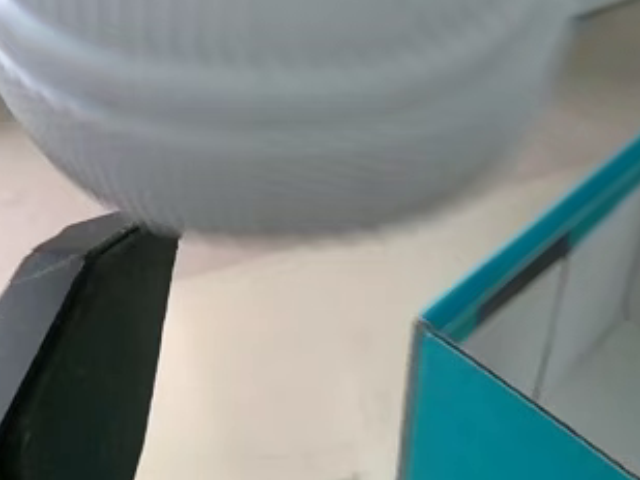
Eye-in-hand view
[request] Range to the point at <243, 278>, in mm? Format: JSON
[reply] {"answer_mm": 267}
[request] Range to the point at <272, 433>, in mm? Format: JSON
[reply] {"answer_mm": 224}
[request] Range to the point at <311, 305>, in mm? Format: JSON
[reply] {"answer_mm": 259}
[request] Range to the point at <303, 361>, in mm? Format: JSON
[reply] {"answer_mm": 242}
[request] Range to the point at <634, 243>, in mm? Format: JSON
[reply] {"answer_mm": 231}
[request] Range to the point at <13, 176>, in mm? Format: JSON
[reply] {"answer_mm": 313}
